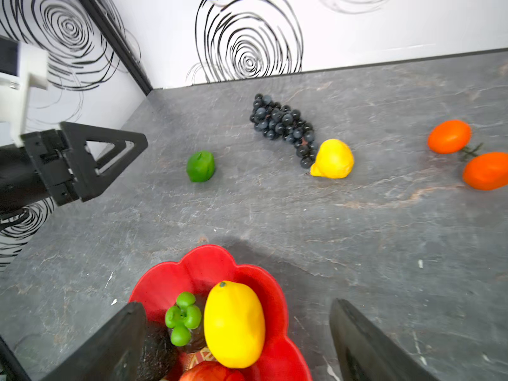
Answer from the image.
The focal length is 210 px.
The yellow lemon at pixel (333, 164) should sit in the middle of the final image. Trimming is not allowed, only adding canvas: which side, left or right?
right
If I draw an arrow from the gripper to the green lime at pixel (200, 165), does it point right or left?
left
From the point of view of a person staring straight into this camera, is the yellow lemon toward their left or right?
left
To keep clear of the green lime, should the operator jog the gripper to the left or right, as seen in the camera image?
right
